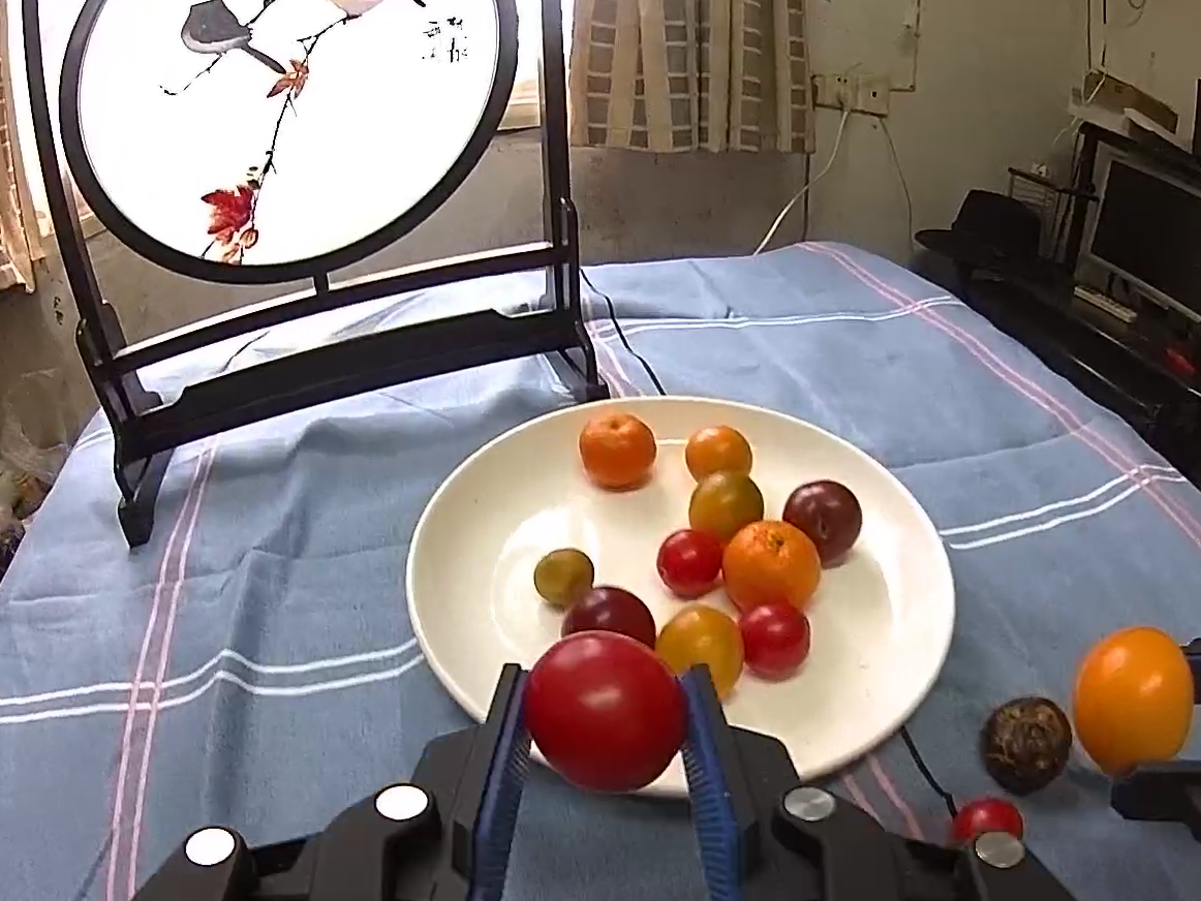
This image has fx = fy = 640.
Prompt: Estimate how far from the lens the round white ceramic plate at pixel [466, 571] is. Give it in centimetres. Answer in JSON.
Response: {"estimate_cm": 30.1}

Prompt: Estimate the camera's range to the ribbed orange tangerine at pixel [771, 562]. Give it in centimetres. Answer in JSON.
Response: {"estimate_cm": 26.7}

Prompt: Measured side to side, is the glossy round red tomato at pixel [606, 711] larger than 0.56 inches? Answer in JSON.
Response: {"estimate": true}

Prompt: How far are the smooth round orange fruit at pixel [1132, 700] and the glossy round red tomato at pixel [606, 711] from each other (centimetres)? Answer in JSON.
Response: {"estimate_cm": 11.9}

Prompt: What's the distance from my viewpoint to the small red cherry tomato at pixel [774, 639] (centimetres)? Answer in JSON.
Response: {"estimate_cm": 24.8}

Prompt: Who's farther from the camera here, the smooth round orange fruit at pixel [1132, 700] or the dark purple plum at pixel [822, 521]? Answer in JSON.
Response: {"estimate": "dark purple plum"}

